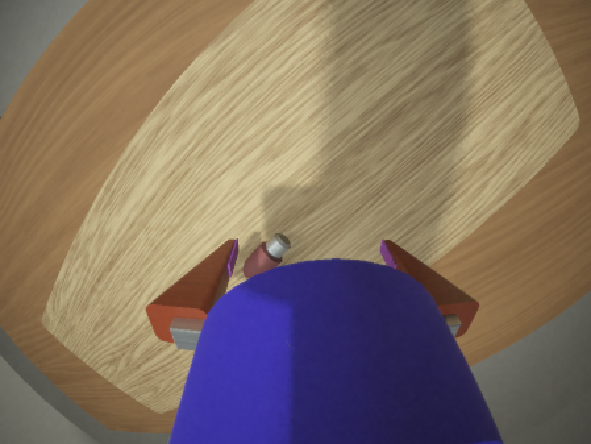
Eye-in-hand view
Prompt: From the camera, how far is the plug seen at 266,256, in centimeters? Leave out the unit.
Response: 19.5

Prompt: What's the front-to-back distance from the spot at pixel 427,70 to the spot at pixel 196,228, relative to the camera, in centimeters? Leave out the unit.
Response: 5.3

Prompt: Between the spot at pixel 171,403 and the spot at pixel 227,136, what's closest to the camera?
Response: spot at pixel 227,136

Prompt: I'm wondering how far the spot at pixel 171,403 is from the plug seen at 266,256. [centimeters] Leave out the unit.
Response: 31.3

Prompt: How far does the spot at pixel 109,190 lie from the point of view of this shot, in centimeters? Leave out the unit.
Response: 19.9

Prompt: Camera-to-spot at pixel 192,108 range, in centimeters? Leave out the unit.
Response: 17.3

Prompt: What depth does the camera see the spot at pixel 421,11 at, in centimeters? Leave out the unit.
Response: 14.0

